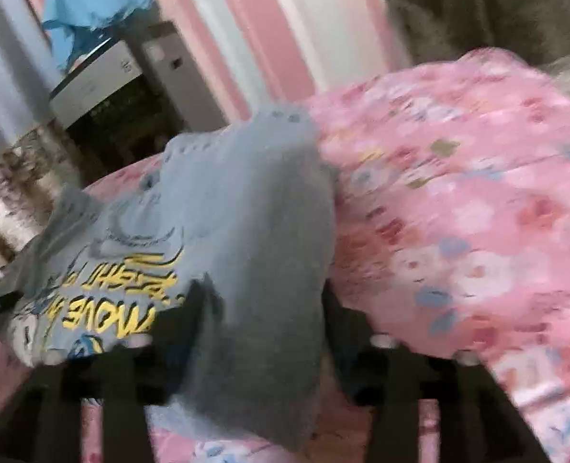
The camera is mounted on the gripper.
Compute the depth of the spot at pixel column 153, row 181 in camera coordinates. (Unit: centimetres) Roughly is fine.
37cm
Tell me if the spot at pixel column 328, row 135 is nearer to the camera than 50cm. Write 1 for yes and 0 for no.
1
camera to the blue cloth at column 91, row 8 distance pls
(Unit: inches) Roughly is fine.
19in
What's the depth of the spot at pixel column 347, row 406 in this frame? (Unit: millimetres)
122mm
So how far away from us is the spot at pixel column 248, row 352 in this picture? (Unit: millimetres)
101mm
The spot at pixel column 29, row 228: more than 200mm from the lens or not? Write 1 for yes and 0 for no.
1
